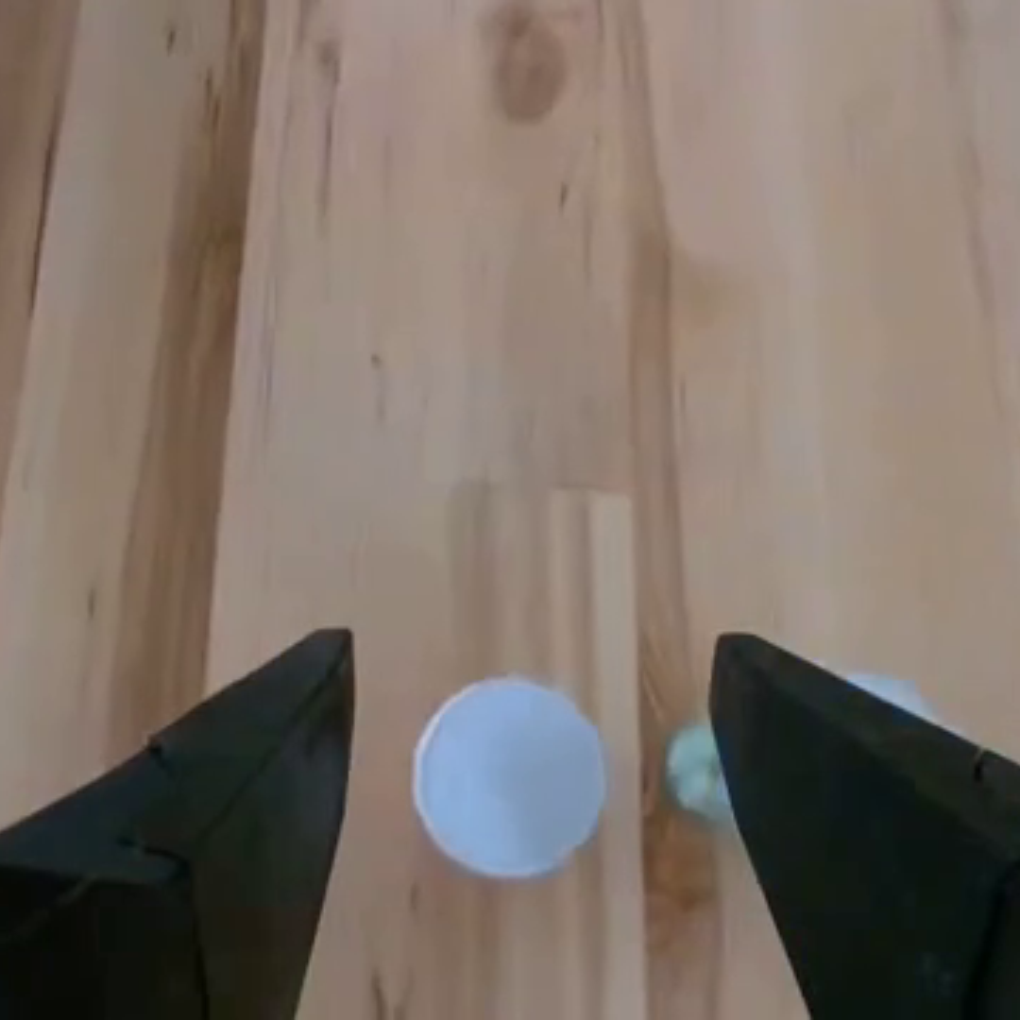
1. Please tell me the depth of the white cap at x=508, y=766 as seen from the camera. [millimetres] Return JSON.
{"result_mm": 124}
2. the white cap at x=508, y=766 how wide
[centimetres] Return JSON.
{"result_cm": 2.6}
